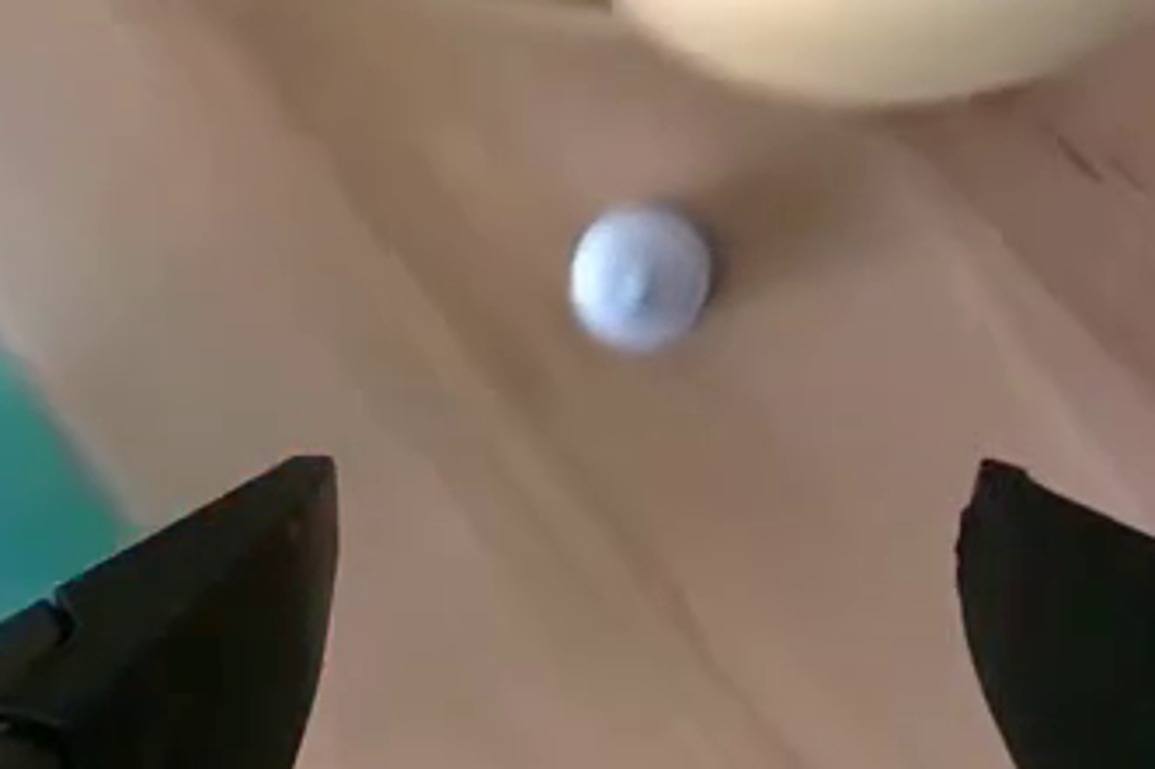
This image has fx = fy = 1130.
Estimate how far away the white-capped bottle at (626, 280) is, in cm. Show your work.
Real size ~ 1.8 cm
Edges: (572, 280), (711, 280)
Size in the image = 711 - 572 = 139 px
Depth = focal length * real size / size in the image = 1130 * 1.8 / 139 = 14.6 cm
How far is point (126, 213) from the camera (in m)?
0.190
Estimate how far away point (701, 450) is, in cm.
17.6
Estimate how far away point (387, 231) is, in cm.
18.2
